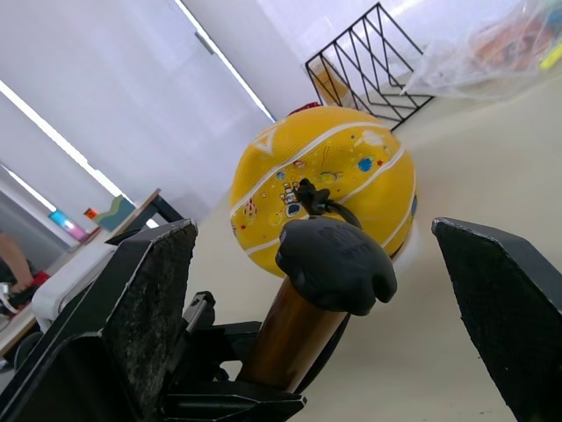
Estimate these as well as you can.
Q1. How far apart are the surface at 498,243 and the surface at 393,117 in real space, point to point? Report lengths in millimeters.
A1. Estimated: 514 millimeters.

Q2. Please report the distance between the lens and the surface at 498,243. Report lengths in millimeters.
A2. Roughly 74 millimeters.

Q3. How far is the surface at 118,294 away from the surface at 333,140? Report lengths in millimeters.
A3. That's roughly 239 millimeters.

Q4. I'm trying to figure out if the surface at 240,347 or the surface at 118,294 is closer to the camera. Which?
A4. The surface at 118,294 is nearer.

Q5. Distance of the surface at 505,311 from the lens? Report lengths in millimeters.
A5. Its depth is about 71 millimeters.

